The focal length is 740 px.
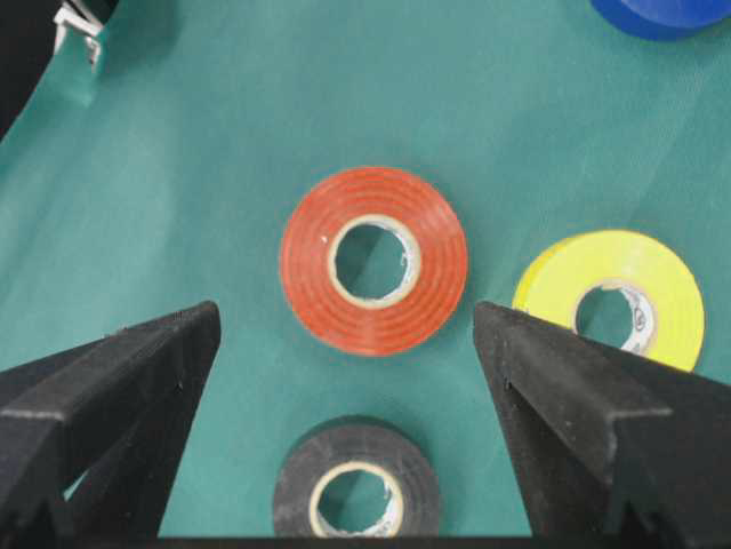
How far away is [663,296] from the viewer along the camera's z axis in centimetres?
29.4

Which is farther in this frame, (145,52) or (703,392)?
(145,52)

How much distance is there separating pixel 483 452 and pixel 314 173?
0.135m

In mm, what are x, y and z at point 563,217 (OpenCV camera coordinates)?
(82, -28, 307)

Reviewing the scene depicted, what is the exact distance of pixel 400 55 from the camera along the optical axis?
0.978 ft

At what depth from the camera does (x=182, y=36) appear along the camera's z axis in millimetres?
291

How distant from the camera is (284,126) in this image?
0.296 metres

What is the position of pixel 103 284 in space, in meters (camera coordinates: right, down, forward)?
(-0.103, 0.000, 0.294)

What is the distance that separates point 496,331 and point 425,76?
0.623ft

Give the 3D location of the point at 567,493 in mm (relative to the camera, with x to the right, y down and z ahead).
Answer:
(32, 33, 118)

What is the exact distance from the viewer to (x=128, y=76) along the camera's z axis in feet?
0.951

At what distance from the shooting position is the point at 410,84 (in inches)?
11.77

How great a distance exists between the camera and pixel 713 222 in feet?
1.022

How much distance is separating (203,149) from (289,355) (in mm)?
89

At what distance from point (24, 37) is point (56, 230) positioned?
0.074 metres

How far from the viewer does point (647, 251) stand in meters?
0.294

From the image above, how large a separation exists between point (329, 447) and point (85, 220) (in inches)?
5.15

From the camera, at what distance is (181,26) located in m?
0.291

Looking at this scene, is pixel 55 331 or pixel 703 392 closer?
pixel 703 392

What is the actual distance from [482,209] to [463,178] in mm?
15
